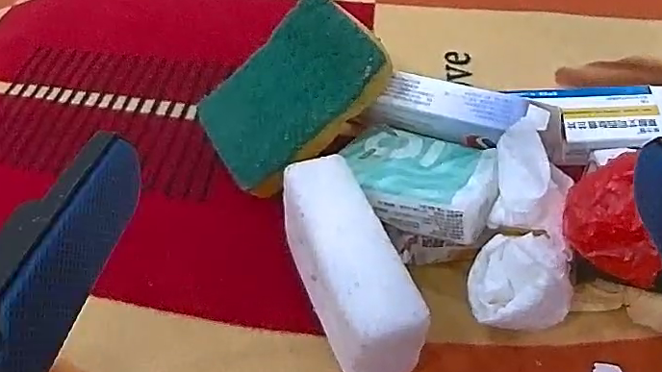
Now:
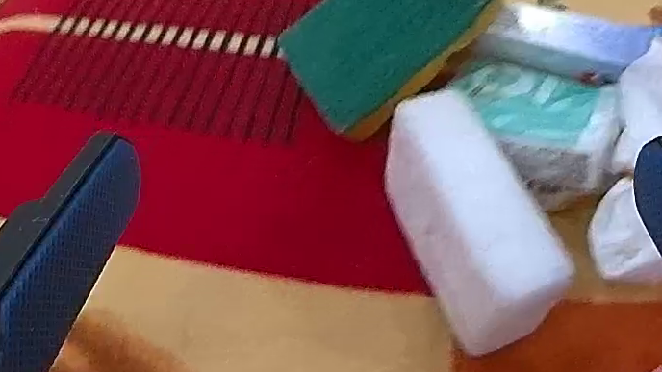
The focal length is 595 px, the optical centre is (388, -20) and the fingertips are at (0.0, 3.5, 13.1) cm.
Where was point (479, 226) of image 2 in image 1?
[344, 275]
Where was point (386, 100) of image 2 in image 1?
[285, 162]
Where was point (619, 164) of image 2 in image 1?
[496, 221]
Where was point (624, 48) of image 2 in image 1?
[502, 115]
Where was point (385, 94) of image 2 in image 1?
[284, 157]
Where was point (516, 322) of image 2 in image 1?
[385, 360]
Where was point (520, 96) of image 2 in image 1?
[408, 159]
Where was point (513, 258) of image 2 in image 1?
[373, 303]
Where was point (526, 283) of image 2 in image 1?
[385, 325]
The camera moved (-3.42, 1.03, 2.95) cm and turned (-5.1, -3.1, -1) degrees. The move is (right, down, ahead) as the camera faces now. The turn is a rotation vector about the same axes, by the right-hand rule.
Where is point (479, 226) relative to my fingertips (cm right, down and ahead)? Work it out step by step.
Match in image 1: (344, 275)
Lens distortion: too large to triangulate
Depth by eye ≈ 16.9 cm
Right of the camera ≈ 2.8 cm
Down from the camera ≈ 7.5 cm
Offset = (right, down, depth) − fingertips = (2.8, 7.5, 16.9) − (0.0, 3.5, 13.1) = (2.8, 4.0, 3.8) cm
Would closing now pinch that exact spot? no
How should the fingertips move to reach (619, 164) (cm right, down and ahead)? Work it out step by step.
Match in image 1: (496, 221)
Lens distortion: too large to triangulate
Depth by eye ≈ 21.1 cm
Right of the camera ≈ 9.0 cm
Down from the camera ≈ 7.2 cm
Offset = (right, down, depth) − fingertips = (9.0, 7.2, 21.1) − (0.0, 3.5, 13.1) = (9.0, 3.7, 8.0) cm
Would closing now pinch that exact spot? no
